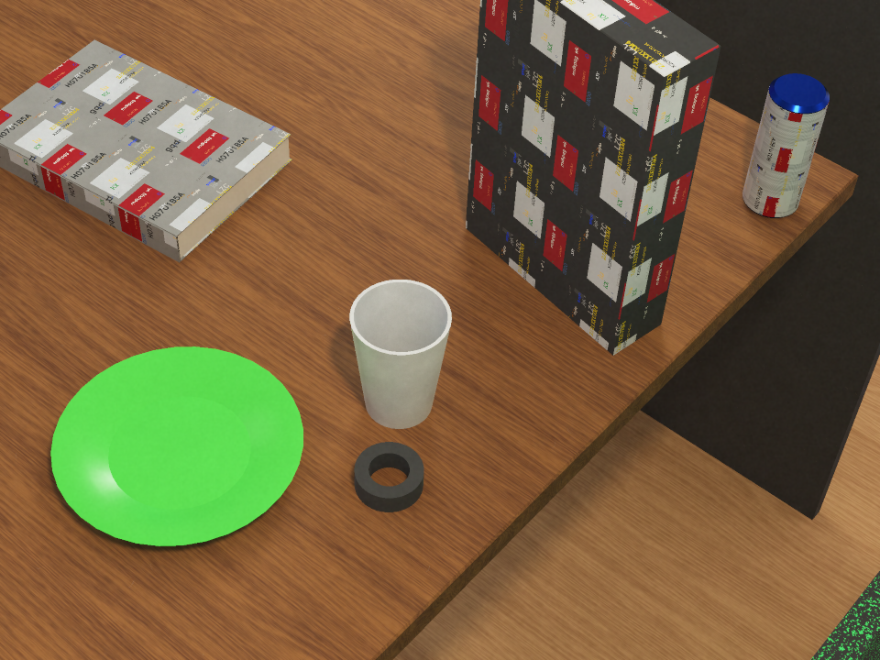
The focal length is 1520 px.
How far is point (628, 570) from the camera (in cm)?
214.9
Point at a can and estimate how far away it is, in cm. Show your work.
Position in the image: (785, 145)
Edge pixels: (768, 217), (803, 74)
Size in pixels = √((803 - 768)² + (217 - 74)²) = 147 px
Physical size ≈ 13.8 cm
Distance from the camera = focal length · physical size / size in pixels = 1520 · 13.8 / 147 = 142.7 cm
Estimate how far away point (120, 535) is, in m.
1.134
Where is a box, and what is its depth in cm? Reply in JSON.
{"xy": [588, 151], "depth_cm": 118.1}
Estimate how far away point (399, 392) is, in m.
1.188
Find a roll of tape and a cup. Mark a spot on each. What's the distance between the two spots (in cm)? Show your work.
Roll of tape: at (387, 494), depth ≈ 116.6 cm
Cup: at (400, 328), depth ≈ 122.8 cm
Difference in the image plane ≈ 12.8 cm
Depth difference = 122.8 - 116.6 = 6.2 cm
Distance = √(difference in the image plane² + depth difference²) = √(12.8² + 6.2²) = 14.2 cm
